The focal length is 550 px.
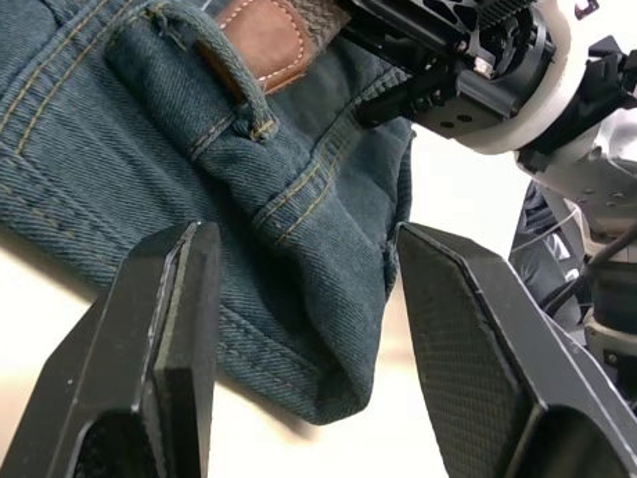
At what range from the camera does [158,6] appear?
15.2 cm

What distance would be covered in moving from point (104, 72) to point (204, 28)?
0.107 ft

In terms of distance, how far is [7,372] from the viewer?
10.8 centimetres

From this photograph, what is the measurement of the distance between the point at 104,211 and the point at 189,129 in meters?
0.038

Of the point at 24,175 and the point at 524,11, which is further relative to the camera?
the point at 524,11

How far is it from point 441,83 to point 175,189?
0.347ft

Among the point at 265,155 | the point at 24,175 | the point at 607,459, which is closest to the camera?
the point at 607,459

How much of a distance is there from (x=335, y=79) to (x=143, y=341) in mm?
183

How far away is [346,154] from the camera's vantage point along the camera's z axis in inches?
8.61

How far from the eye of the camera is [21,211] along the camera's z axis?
115mm

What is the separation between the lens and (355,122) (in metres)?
0.228

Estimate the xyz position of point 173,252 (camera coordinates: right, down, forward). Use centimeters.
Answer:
(-2.0, 0.2, 7.5)

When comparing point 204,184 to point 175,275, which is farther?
point 204,184

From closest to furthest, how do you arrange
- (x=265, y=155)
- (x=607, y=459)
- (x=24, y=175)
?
(x=607, y=459)
(x=24, y=175)
(x=265, y=155)

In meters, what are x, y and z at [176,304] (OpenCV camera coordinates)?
(-0.018, 0.008, 0.067)

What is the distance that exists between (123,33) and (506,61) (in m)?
0.135

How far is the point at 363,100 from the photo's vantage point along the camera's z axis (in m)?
0.231

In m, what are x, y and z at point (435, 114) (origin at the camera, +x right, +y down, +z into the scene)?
(0.045, -0.048, 0.213)

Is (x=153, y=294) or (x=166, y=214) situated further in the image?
(x=166, y=214)

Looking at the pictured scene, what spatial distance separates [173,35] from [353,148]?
0.092 m

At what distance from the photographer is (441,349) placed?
81mm

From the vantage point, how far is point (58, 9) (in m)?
0.149

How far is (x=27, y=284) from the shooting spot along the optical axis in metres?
0.116
